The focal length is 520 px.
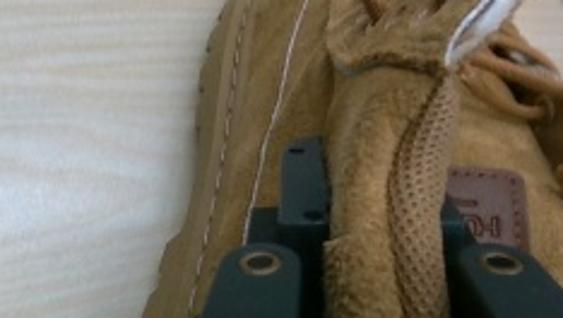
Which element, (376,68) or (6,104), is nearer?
(376,68)

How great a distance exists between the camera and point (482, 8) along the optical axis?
3.50 inches

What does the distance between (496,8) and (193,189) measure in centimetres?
12.8

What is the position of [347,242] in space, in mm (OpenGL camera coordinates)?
(10, -12, -77)

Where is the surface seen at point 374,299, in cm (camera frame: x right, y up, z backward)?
(1.3, -2.0, -7.3)

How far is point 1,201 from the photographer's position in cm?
18.2

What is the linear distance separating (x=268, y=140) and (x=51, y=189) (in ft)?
0.301

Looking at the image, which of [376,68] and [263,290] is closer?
[263,290]

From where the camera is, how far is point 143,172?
20.4cm

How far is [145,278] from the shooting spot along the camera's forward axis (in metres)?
0.191

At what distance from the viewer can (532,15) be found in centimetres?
33.2

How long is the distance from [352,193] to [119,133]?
14.5cm

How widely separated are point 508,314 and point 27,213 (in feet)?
0.550

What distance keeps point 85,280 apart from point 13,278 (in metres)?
0.022

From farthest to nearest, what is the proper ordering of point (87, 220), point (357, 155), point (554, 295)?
point (87, 220) → point (357, 155) → point (554, 295)

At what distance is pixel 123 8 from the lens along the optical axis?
22.3 cm

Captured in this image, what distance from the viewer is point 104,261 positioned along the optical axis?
0.188 meters

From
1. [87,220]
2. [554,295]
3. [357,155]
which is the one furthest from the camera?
[87,220]

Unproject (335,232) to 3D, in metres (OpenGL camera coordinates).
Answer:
(0.008, -0.011, -0.081)

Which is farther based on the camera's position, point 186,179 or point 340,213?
point 186,179

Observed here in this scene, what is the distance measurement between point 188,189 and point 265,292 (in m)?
0.146

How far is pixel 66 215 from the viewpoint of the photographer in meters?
0.188

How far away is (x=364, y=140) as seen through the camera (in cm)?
8.6
